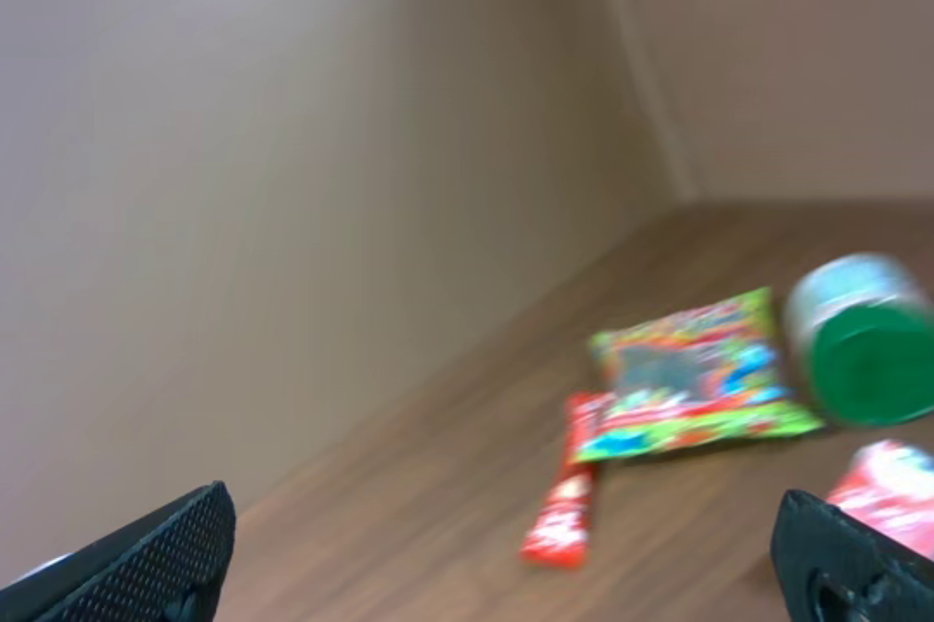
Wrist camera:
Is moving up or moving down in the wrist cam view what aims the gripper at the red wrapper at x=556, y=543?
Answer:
down
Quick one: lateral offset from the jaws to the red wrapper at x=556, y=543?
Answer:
right by 1.2 inches
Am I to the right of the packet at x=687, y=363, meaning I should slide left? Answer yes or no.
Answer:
no
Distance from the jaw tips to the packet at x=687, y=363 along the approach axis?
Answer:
10.8 inches
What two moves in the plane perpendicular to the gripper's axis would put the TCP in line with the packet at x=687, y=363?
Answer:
right by 5.0 inches, then down by 5.0 inches
